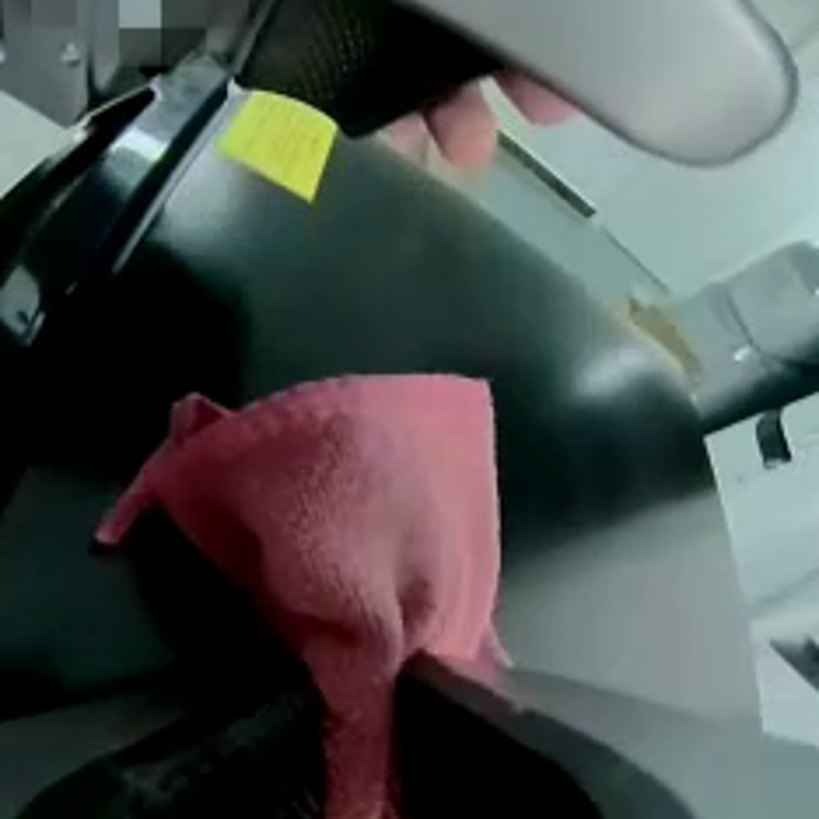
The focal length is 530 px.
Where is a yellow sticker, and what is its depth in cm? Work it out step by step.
Pixel: (281, 145)
Opposite edges: (233, 114), (323, 163)
Apparent size = sqrt((323 - 233)^2 + (163 - 114)^2) = 102 px
Physical size ≈ 4.4 cm
Depth = focal length * physical size / apparent size = 530 * 4.4 / 102 = 22.9 cm
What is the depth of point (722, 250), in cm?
325.7
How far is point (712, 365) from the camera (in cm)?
196.5
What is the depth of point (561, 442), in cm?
22.5
